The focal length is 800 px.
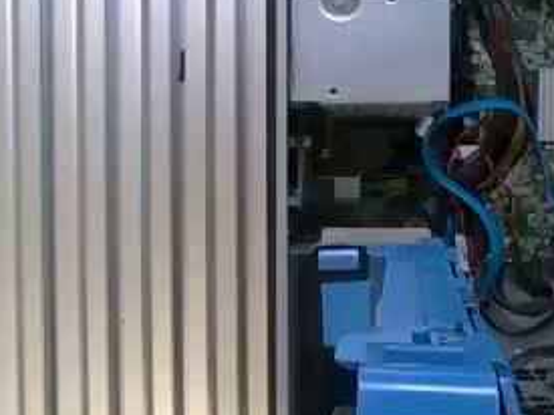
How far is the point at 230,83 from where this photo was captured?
0.481 m

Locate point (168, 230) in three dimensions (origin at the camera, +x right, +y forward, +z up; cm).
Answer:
(-6.4, 48.8, -1.4)

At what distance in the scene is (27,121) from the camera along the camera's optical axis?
49.1 centimetres

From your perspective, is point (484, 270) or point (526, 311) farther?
point (526, 311)

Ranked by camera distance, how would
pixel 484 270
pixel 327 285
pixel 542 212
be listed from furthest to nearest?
pixel 542 212 > pixel 484 270 > pixel 327 285

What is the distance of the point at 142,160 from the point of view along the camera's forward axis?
48.8 centimetres

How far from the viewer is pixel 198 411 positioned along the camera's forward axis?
19.42 inches

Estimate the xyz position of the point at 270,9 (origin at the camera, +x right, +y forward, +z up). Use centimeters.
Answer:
(-0.2, 31.0, 7.7)

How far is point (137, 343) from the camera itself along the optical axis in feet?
1.619

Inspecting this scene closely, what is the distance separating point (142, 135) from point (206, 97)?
0.148 feet

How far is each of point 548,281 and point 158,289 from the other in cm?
23.1

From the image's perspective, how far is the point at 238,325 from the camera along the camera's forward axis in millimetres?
489

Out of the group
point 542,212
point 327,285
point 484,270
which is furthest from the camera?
point 542,212

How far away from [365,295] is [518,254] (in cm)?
16.6

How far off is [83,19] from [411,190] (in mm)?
227

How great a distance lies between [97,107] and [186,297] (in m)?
0.125

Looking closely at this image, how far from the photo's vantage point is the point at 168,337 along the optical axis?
491 mm

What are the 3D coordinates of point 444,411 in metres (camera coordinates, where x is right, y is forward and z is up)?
(0.023, 0.107, -0.028)

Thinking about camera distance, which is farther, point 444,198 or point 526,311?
point 526,311

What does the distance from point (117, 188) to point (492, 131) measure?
0.741 ft

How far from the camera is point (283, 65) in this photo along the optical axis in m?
0.311

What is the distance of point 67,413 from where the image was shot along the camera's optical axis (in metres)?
0.499
